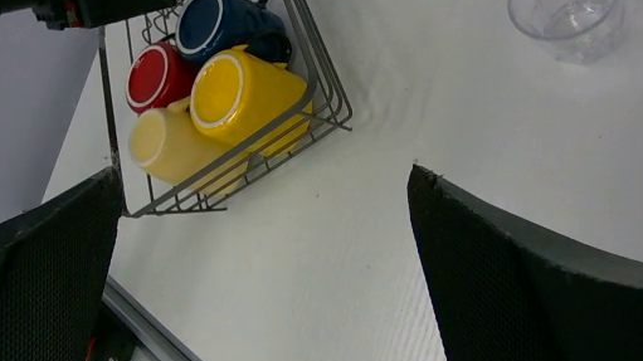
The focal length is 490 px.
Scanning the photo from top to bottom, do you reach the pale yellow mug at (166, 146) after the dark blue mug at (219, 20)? yes
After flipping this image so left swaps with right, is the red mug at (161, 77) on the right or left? right
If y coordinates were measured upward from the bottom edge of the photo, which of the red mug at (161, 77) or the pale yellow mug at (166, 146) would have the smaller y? the pale yellow mug
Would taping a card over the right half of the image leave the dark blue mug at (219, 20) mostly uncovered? yes
